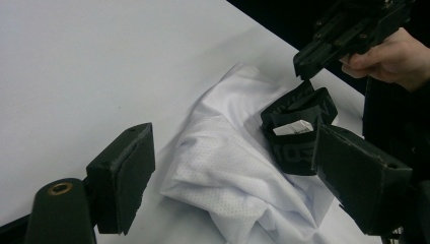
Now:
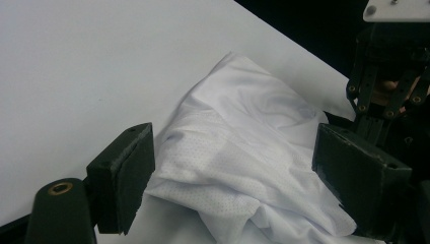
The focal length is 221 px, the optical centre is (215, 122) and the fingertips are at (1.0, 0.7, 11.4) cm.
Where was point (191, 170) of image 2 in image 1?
[204, 173]
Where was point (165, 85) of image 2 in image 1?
[177, 93]
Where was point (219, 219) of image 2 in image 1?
[229, 219]
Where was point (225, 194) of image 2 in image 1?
[235, 197]
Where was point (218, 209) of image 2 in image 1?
[228, 211]
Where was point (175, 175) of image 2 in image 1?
[190, 177]
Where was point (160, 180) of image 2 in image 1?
[175, 182]
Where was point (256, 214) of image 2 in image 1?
[263, 216]
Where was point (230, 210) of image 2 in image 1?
[240, 212]
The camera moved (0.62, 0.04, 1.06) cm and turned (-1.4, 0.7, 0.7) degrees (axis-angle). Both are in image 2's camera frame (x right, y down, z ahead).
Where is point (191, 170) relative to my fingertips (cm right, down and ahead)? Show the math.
Same point in image 1: (204, 173)
Lens distortion: small
Corrected for the turn = (204, 173) rotated by (1.4, -0.7, -0.7) degrees = (202, 168)
Parallax in x = 202 - 191 = 11 px
Pixels from centre = 202 - 215 = -13 px
Depth = (focal length × move right - pixels from centre × move ahead) / parallax = (221 × 0.62 - (-13) × 1.06) / 11 = (137.02 - (-13.78)) / 11 = 150.8 / 11 = 13.7 cm
Right of the camera = (x - centre x) × depth / focal length = (191 - 215) × 13.7 / 221 = -1.5 cm
Down from the camera = (y - centre y) × depth / focal length = (170 - 122) × 13.7 / 221 = 3.0 cm
Offset = (right, down, depth) - fingertips = (-1.5, 3.0, 13.7) - (1.0, 0.7, 11.4) = (-2.5, 2.3, 2.3) cm
Between the fingers? no
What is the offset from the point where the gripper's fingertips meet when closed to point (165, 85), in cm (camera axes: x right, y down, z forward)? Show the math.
Same point in image 1: (177, 93)
Lens distortion: small
Corrected for the turn = (177, 93) rotated by (1.4, -0.7, -0.7) degrees = (174, 88)
Parallax in x = 174 - 165 = 9 px, too small to triangulate
Depth by eye ≈ 21.9 cm
Right of the camera = (x - centre x) × depth / focal length = (165 - 215) × 21.9 / 221 = -5.0 cm
Down from the camera = (y - centre y) × depth / focal length = (85 - 122) × 21.9 / 221 = -3.7 cm
Offset = (right, down, depth) - fingertips = (-5.0, -3.7, 21.9) - (1.0, 0.7, 11.4) = (-6.0, -4.4, 10.5) cm
Between the fingers? no
